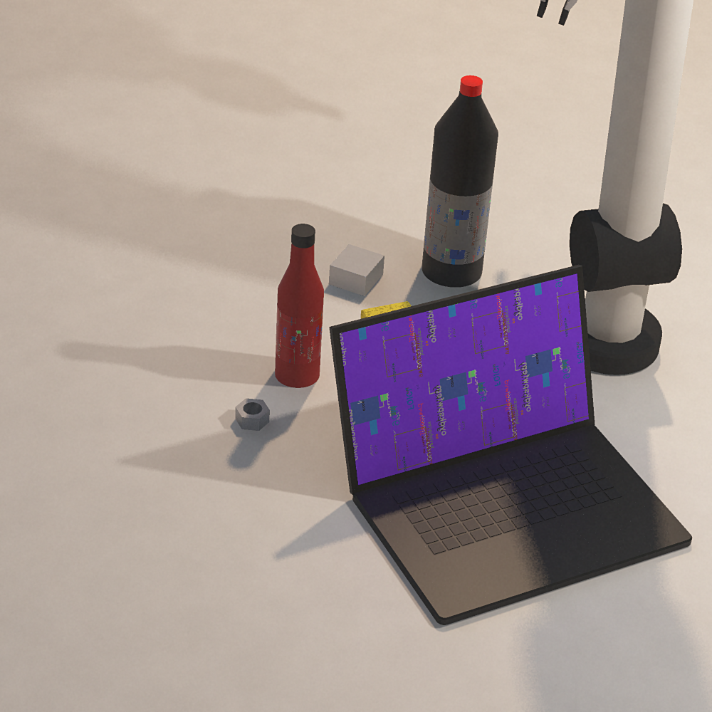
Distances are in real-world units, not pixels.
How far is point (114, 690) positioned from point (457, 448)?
55.2cm

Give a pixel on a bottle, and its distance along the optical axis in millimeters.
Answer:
[300,314], 2349 millimeters

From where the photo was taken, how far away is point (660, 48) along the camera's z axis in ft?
7.308

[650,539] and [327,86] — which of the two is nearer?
[650,539]

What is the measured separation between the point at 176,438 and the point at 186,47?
1021 millimetres

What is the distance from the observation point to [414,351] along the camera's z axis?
223.8cm

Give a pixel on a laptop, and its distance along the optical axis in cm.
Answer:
(490,447), 231.9 cm

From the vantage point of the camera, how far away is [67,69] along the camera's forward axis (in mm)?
3052

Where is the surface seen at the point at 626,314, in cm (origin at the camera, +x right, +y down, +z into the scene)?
(36.1, -5.6, 245.2)

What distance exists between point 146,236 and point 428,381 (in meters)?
0.615

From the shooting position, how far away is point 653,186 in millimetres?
2342

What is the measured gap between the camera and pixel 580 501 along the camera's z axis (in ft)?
7.410

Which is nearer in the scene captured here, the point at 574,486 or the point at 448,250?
the point at 574,486

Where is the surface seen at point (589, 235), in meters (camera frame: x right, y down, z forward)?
(0.304, -0.157, 2.395)

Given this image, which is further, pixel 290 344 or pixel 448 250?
pixel 448 250

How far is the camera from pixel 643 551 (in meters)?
2.196

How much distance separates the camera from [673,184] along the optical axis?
112.97 inches

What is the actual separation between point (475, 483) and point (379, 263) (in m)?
0.457

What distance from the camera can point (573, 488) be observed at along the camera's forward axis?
227.9cm
